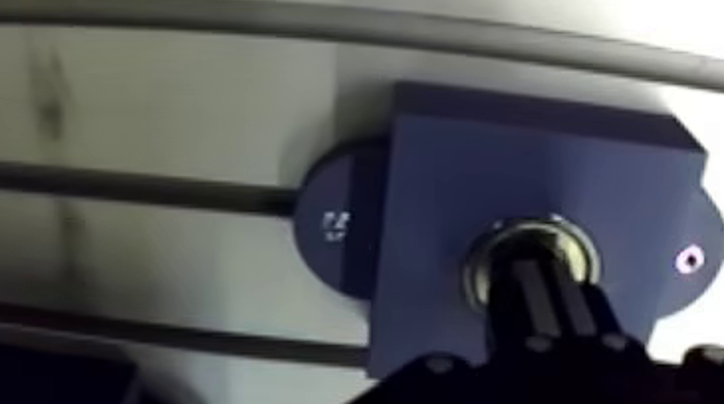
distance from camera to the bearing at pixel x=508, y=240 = 0.18 metres
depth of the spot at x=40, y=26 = 0.18 metres
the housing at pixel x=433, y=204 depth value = 0.18 metres
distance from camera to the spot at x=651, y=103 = 0.19 metres
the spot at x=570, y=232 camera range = 0.18 metres
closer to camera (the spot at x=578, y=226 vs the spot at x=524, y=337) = the spot at x=524, y=337
